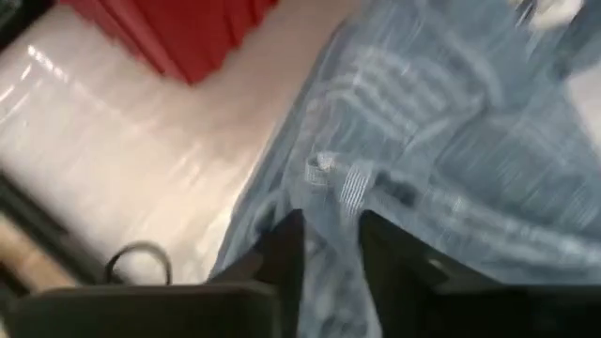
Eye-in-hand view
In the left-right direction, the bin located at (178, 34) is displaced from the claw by 10.5 centimeters left.
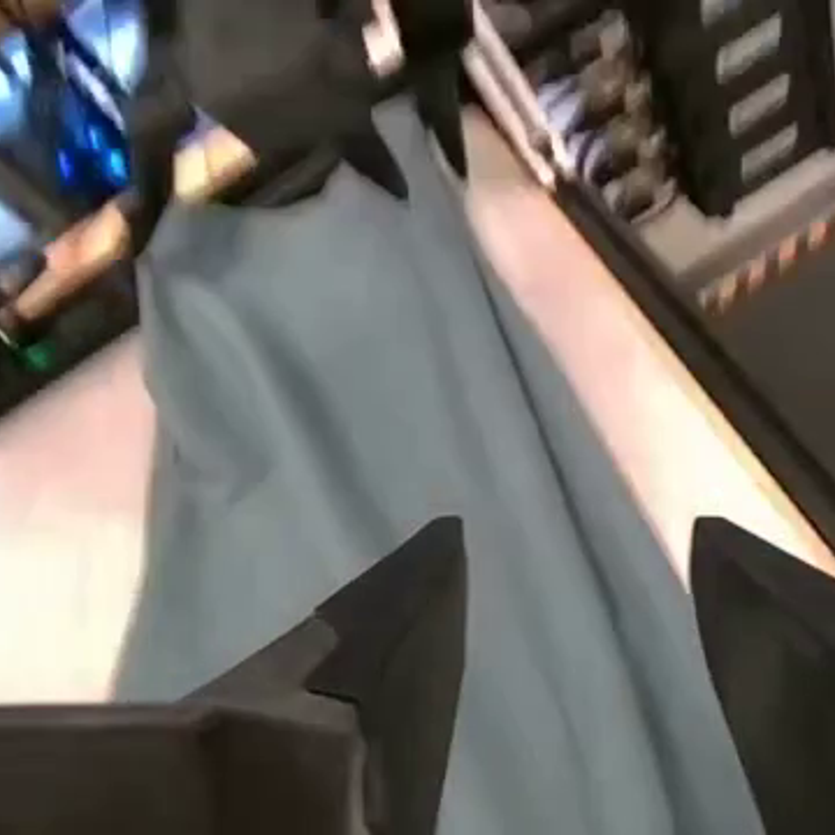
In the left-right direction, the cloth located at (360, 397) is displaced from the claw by 8.2 centimeters left.
